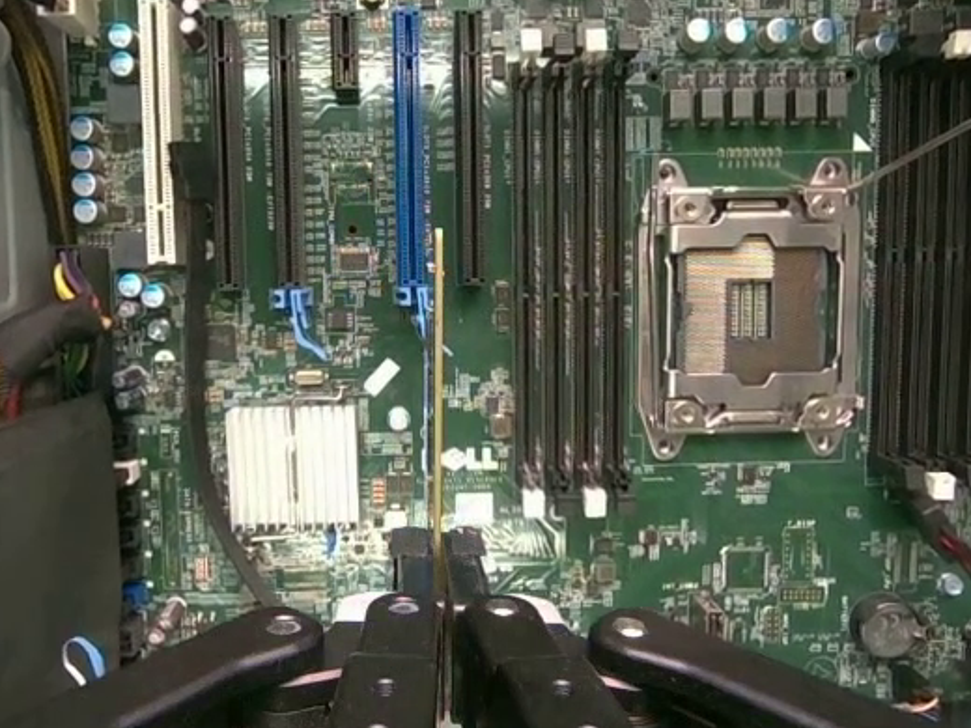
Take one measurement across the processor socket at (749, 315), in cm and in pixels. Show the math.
Actual span: about 8.3 cm
Opposite edges: (749, 189), (749, 432)
Span in pixels = 432 - 189 = 243 px
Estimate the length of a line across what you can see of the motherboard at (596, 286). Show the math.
Actual span: about 26.1 cm
Opposite edges: (116, 286), (878, 286)
Span in pixels = 878 - 116 = 762 px
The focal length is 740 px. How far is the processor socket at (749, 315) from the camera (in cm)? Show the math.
Depth = focal length * actual span / span in pixels = 740 * 8.3 / 243 = 25.3 cm
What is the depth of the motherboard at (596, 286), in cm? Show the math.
Depth = focal length * actual span / span in pixels = 740 * 26.1 / 762 = 25.3 cm
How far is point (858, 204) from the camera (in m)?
0.249
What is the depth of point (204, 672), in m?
0.088
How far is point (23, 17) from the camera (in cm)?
21.6
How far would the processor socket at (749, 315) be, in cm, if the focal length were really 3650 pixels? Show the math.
Depth = focal length * actual span / span in pixels = 3650 * 8.3 / 243 = 124.7 cm
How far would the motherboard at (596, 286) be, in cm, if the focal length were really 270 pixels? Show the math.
Depth = focal length * actual span / span in pixels = 270 * 26.1 / 762 = 9.2 cm
